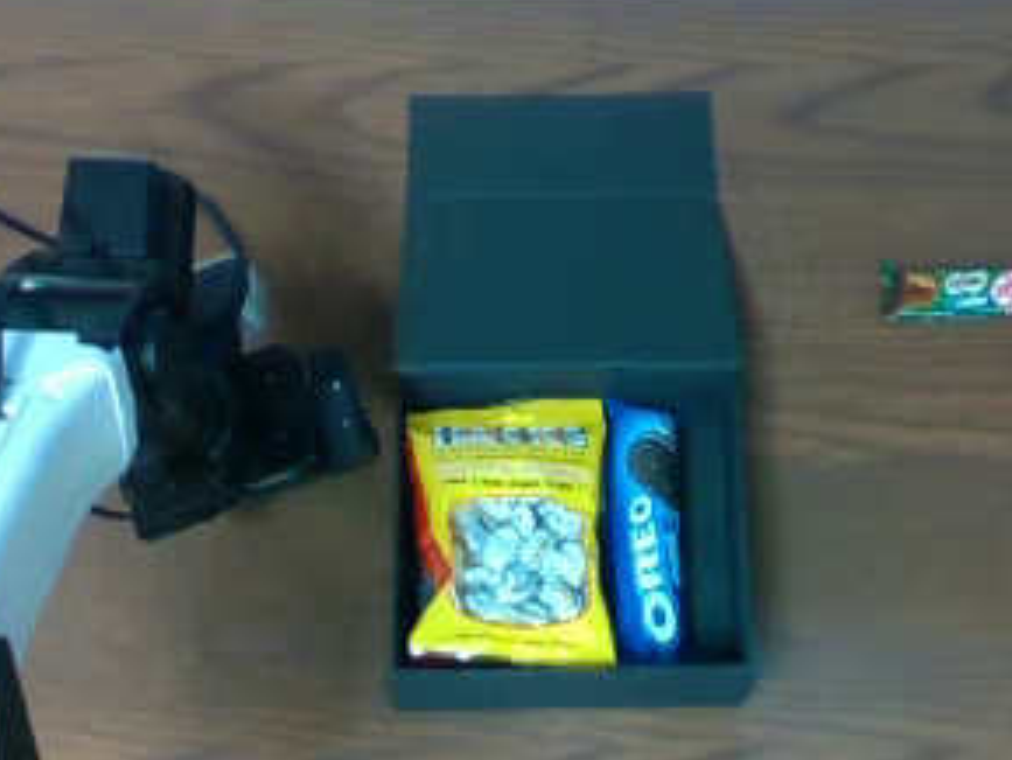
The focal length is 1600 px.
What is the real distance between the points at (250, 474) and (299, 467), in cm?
2.7
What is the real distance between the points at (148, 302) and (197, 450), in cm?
11.5
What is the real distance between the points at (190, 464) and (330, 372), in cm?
9.7
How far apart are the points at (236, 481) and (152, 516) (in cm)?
4.9
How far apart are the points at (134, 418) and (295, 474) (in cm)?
16.3
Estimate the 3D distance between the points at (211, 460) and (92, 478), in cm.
16.6
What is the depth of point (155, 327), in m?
0.639
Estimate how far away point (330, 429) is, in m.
0.806
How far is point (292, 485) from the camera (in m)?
0.805
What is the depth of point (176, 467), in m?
0.754
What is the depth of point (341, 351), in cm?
81.8
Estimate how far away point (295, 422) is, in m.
0.790
